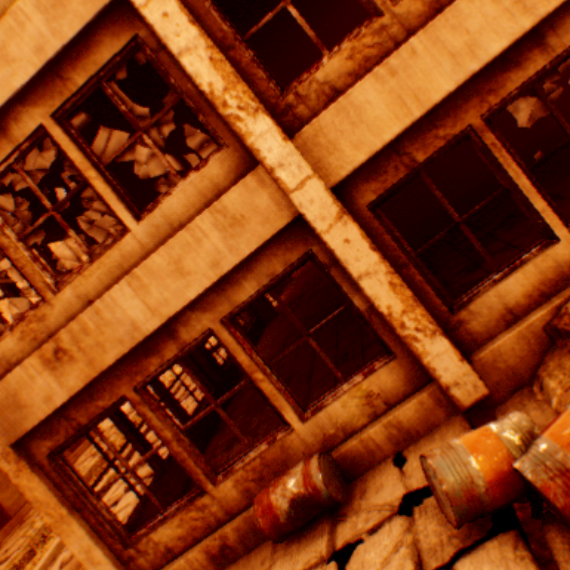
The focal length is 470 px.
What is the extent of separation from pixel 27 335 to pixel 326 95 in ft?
14.9

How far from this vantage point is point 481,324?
5.23 metres

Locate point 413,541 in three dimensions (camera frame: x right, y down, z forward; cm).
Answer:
(112, 215, 434)

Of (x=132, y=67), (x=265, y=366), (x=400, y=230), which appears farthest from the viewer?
(x=400, y=230)

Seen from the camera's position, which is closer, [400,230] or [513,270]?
[513,270]

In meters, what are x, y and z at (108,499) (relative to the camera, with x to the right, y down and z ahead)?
(-4.45, 5.32, 13.01)

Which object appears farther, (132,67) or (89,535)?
(132,67)

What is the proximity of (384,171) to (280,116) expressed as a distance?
4.15 ft

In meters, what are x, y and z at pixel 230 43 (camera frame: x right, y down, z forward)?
(-0.58, -2.60, 4.79)

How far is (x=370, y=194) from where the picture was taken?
5018 millimetres

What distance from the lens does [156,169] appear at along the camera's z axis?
1287 centimetres

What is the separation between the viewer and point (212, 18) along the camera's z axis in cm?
475

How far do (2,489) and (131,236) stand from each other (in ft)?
77.9

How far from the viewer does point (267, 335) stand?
14377mm

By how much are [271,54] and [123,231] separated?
7309 mm

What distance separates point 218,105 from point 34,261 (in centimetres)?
294

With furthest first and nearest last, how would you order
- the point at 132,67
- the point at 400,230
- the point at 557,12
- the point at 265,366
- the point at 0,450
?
1. the point at 400,230
2. the point at 132,67
3. the point at 0,450
4. the point at 265,366
5. the point at 557,12

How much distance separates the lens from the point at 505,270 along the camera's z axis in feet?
16.7

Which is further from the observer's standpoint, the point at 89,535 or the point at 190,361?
the point at 190,361

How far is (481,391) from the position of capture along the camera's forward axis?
5.22 meters

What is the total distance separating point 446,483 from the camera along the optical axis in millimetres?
3643

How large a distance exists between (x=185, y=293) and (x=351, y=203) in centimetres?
212

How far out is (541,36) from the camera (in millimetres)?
4410
